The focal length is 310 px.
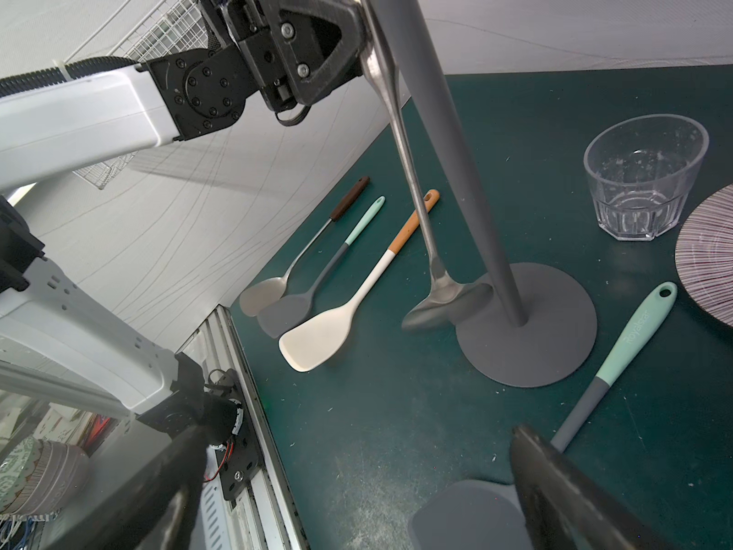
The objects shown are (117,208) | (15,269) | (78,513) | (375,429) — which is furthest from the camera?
(78,513)

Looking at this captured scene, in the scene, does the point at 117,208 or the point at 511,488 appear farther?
the point at 117,208

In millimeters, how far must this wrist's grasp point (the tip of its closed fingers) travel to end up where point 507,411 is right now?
278

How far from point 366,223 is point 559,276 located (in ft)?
1.081

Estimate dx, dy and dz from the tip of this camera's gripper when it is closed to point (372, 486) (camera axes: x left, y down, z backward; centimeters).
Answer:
(-0.9, 16.9, -25.1)

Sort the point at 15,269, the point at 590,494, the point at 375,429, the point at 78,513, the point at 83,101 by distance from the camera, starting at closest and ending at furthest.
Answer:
1. the point at 590,494
2. the point at 83,101
3. the point at 15,269
4. the point at 375,429
5. the point at 78,513

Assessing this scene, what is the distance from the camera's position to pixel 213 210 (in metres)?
0.644

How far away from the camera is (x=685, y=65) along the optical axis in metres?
0.429

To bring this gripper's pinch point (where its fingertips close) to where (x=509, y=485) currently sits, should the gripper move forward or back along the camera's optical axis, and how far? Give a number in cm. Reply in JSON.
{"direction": "forward", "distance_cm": 19.1}

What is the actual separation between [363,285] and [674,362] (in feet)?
1.159

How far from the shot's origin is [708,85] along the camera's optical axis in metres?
0.390

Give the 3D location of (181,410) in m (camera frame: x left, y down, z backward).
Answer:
(0.240, 0.164, -0.395)

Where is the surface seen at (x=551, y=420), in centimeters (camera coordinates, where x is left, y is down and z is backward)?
(-17.2, 12.7, -29.8)

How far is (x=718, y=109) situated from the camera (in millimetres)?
369

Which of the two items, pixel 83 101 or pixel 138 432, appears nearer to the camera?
pixel 83 101

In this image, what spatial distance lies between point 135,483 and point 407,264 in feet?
1.457

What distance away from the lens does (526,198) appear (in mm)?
443

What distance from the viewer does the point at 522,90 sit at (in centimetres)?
56.9

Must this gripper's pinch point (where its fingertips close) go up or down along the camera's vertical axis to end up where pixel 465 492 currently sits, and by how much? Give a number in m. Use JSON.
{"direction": "down", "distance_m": 0.144}

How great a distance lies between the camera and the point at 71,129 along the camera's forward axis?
223mm

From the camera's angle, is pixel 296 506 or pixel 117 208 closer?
pixel 296 506

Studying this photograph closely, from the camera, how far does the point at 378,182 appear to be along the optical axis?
0.656m

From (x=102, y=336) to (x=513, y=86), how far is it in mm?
733

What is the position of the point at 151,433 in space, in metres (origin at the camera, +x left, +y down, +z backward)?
(0.428, 0.295, -0.606)

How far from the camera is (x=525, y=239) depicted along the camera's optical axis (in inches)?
16.12

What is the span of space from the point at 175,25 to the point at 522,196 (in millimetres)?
604

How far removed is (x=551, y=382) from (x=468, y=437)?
96mm
